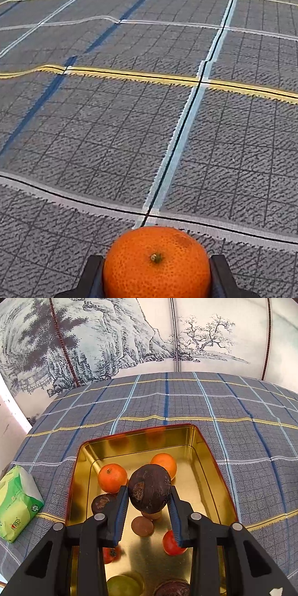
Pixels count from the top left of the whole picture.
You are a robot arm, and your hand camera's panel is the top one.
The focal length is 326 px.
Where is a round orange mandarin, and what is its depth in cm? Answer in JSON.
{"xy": [157, 279], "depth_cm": 10.0}
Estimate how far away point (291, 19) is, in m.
0.289
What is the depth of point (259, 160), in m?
0.165
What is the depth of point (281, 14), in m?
0.299
